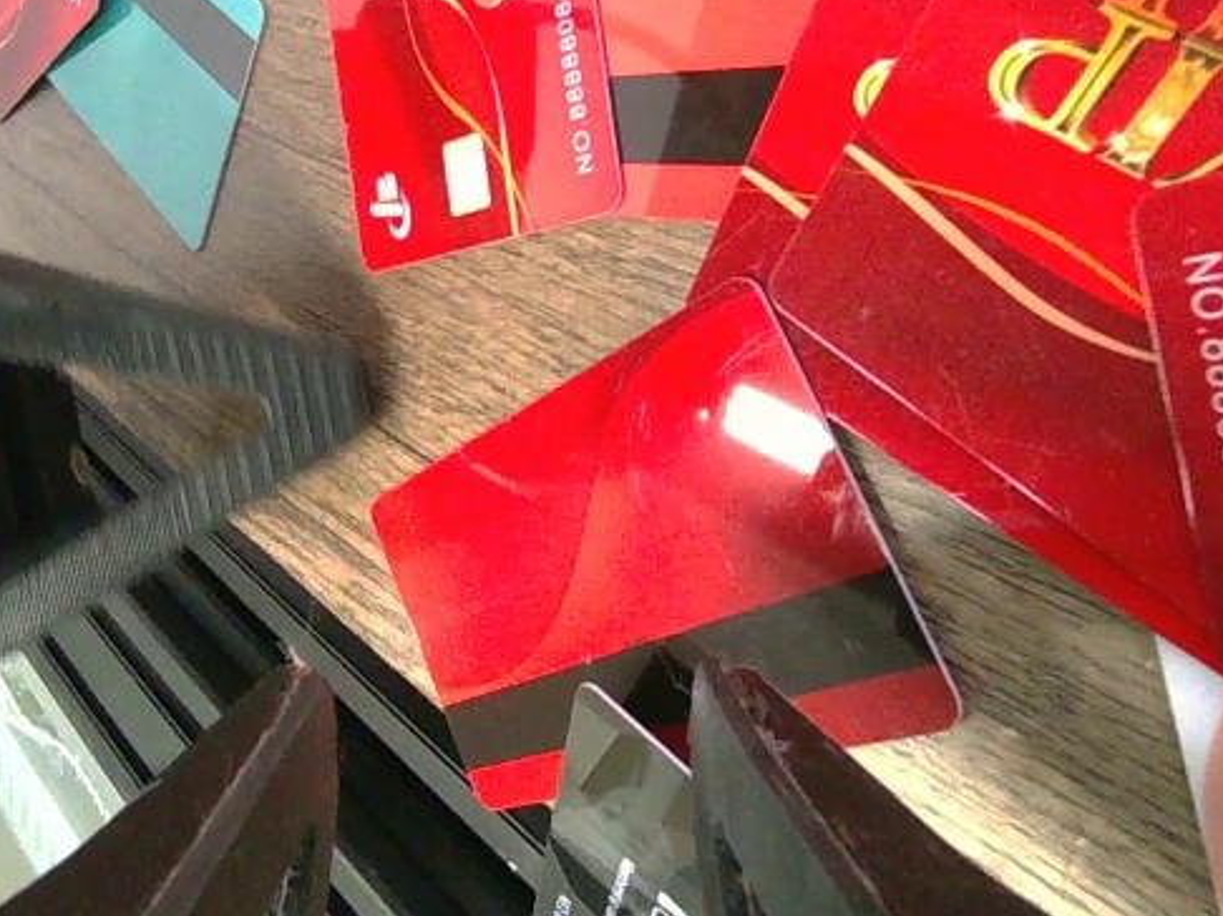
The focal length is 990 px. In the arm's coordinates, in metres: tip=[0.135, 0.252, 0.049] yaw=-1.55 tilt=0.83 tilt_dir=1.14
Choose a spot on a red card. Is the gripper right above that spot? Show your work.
Red card: pixel (670, 499)
Spot straight below the gripper: (724, 628)
Error right in the picture ~ -0.008 m
Error up in the picture ~ 0.015 m
Picture right, in the arm's axes = (cos(yaw), sin(yaw)) = (cos(-1.55), sin(-1.55)) = (0.021, -1.000)
Picture up, in the arm's axes = (-sin(yaw), cos(yaw)) = (1.000, 0.021)
Move = error right * picture right + error up * picture up = -0.008 * (0.021, -1.000) + 0.015 * (1.000, 0.021) = (0.015, 0.008) m
Target = tip + move = (0.135, 0.252) + (0.015, 0.008) = (0.150, 0.260) m
Distance to move = sqrt(0.015**2 + 0.008**2) = 0.017 m
Lined up (within 0.02 m)? 0.017 < 0.02, so yes
